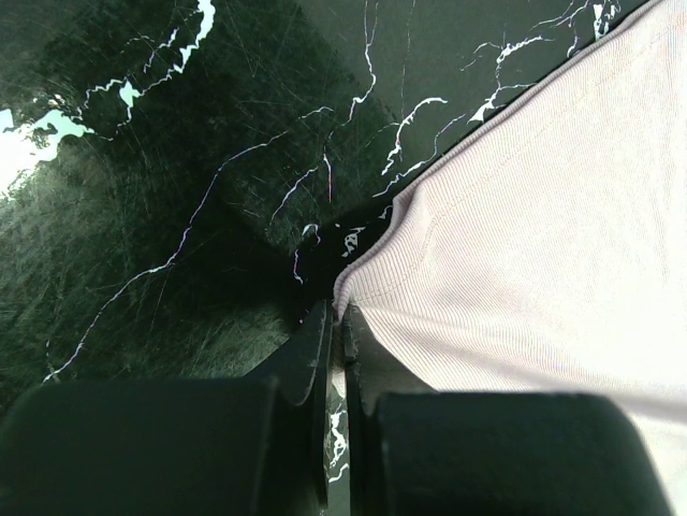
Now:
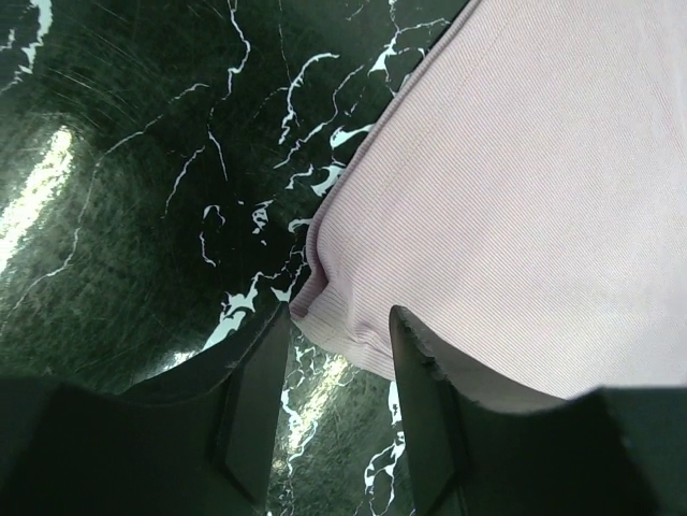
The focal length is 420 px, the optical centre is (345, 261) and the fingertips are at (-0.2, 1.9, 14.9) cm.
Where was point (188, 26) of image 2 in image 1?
[328, 52]
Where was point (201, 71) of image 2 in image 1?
[329, 96]
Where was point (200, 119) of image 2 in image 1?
[319, 141]
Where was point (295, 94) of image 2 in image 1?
[404, 130]
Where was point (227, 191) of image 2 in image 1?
[327, 213]
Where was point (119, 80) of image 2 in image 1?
[257, 91]
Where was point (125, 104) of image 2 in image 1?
[257, 116]
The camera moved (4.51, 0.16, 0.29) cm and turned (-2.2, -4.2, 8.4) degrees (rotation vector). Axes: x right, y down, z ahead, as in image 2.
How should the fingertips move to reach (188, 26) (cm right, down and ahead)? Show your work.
In image 1: (328, 52)
Lens distortion: small
Corrected for the turn = (328, 52) rotated by (2.2, 4.2, -8.4) degrees = (327, 35)
Parallax in x = 327 − 188 = 139 px
Pixels from centre = 327 − 345 = -18 px
Depth = (focal length × move right − pixels from centre × move ahead) / parallax = (420 × 4.51 − (-18) × 0.29) / 139 = (1894.2 − (-5.22)) / 139 = 1899.42 / 139 = 13.7 cm
Right of the camera ≈ -5.2 cm
Down from the camera ≈ -7.8 cm
From the fingertips = (right, down, depth) − fingertips = (-5.2, -7.8, 13.7) − (-0.2, 1.9, 14.9) = (-5.0, -9.7, -1.2) cm
If I closed now, would that point be between the fingertips? no
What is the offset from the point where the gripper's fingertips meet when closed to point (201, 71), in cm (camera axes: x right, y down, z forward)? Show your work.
In image 1: (329, 96)
Lens distortion: small
Corrected for the turn = (329, 96) rotated by (2.2, 4.2, -8.4) degrees = (334, 79)
Parallax in x = 334 − 201 = 133 px
Pixels from centre = 334 − 345 = -11 px
Depth = (focal length × move right − pixels from centre × move ahead) / parallax = (420 × 4.51 − (-11) × 0.29) / 133 = (1894.2 − (-3.19)) / 133 = 1897.39 / 133 = 14.3 cm
Right of the camera = (x − centre x) × depth / focal length = (201 − 345) × 14.3 / 420 = -4.9 cm
Down from the camera = (y − centre y) × depth / focal length = (71 − 261) × 14.3 / 420 = -6.5 cm
From the fingertips = (right, down, depth) − fingertips = (-4.9, -6.5, 14.3) − (-0.2, 1.9, 14.9) = (-4.7, -8.4, -0.6) cm
If I closed now, would that point be between the fingertips? no
